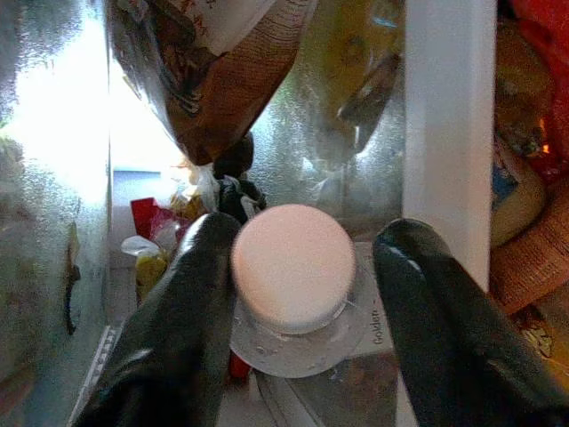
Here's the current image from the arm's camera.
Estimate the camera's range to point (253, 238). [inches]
3.6 inches

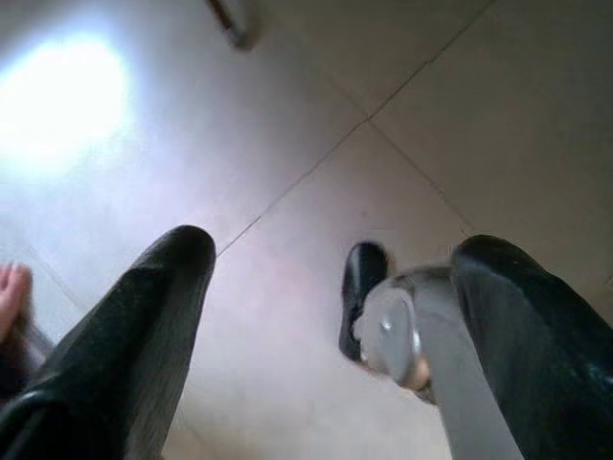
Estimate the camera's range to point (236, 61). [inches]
25.6 inches

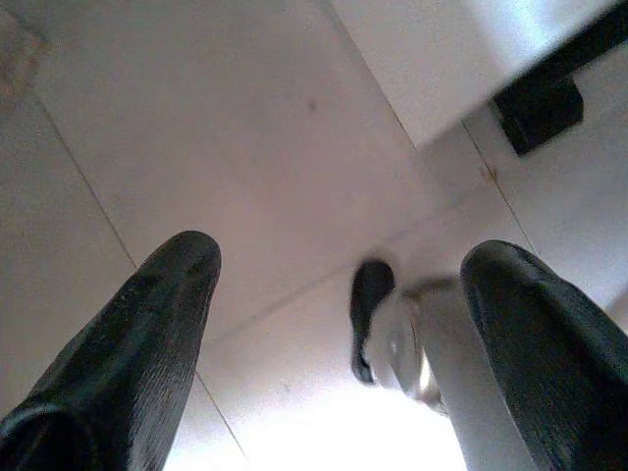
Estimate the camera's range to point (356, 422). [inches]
24.7 inches

